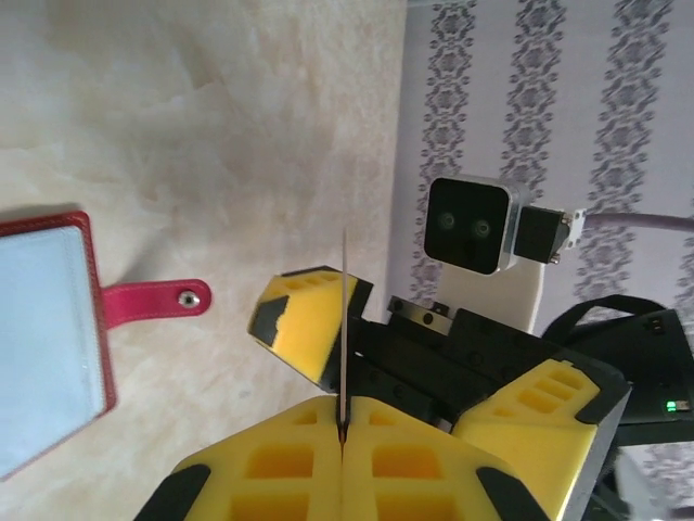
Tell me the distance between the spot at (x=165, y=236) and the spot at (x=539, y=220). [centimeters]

The real-world distance between the spot at (x=165, y=236) and the spot at (x=539, y=220) is approximately 19.9 cm.

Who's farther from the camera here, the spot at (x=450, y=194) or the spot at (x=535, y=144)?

In this photo, of the spot at (x=450, y=194) and the spot at (x=535, y=144), the more distant one is the spot at (x=535, y=144).

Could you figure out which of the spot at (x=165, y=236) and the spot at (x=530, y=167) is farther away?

As for the spot at (x=165, y=236) and the spot at (x=530, y=167), the farther away is the spot at (x=530, y=167).

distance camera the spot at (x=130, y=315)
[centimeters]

The z-distance from the camera to the spot at (x=130, y=315) is 22.5 cm.

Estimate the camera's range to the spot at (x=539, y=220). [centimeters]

The camera sees the spot at (x=539, y=220) at a depth of 18.5 cm.

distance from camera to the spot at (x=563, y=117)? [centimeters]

From the viewpoint of this photo, the spot at (x=563, y=117) is 66.1 cm away.

